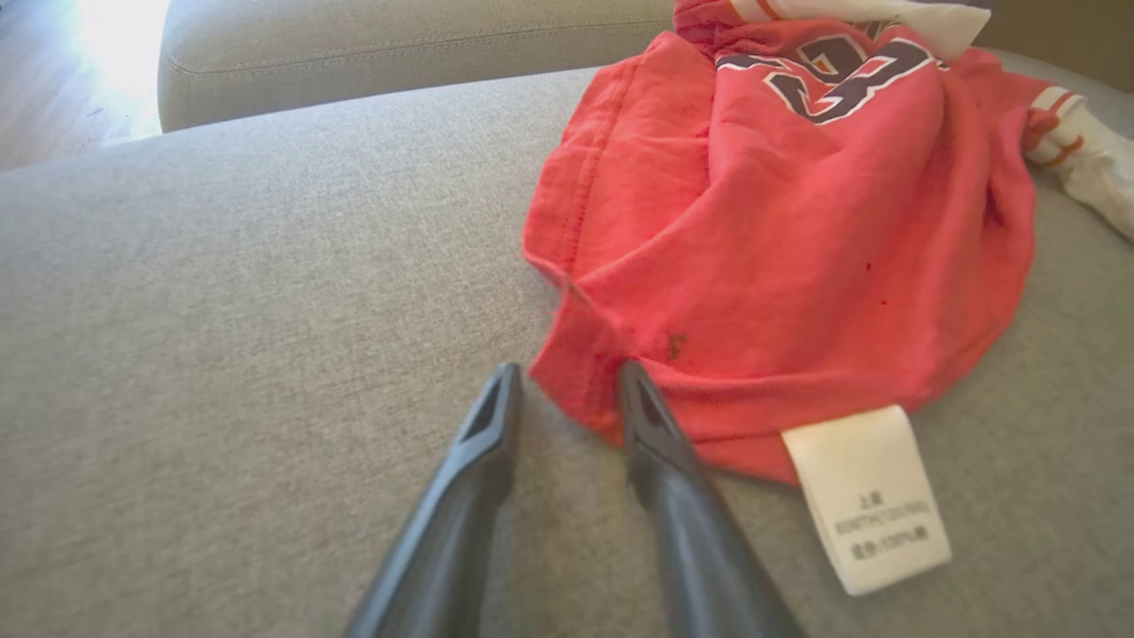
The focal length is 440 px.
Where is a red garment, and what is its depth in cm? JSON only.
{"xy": [781, 249], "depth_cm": 11.4}
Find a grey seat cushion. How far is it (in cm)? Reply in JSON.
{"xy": [273, 293], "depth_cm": 12.7}
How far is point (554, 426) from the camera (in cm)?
10.1
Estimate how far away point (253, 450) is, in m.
0.096
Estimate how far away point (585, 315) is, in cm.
10.2
